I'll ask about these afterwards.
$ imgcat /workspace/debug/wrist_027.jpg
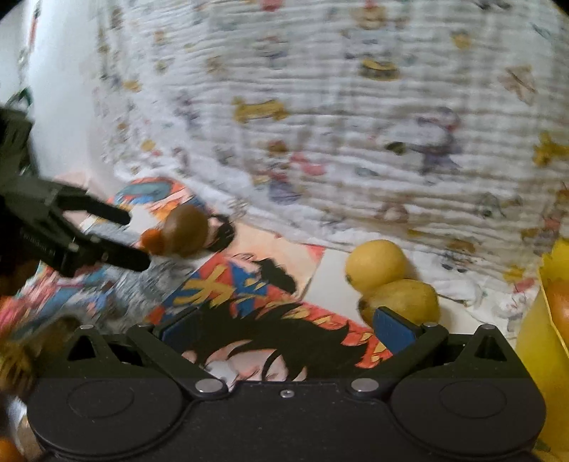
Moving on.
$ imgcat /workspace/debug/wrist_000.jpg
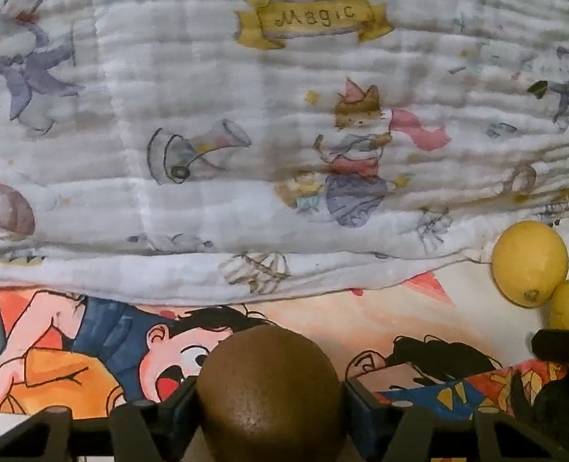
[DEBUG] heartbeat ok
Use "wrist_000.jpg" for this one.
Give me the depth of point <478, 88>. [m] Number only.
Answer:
0.192
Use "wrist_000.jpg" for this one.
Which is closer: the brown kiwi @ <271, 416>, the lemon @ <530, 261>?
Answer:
brown kiwi
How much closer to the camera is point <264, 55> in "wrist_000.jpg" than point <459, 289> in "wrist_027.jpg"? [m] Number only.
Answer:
0.086
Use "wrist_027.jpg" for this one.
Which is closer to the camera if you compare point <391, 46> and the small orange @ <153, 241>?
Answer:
point <391, 46>
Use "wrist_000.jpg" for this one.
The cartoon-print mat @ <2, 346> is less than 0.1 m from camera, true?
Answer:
no
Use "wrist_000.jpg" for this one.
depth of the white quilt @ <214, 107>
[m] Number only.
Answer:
0.164
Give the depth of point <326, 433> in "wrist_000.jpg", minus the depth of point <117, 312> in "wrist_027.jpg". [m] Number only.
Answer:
-0.113
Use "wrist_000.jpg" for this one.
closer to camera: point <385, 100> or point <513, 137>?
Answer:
point <385, 100>
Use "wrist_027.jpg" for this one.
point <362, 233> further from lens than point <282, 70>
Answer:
yes
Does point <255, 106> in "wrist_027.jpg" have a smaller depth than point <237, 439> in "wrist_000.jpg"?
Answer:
no
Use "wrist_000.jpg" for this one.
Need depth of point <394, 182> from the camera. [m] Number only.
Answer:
0.211
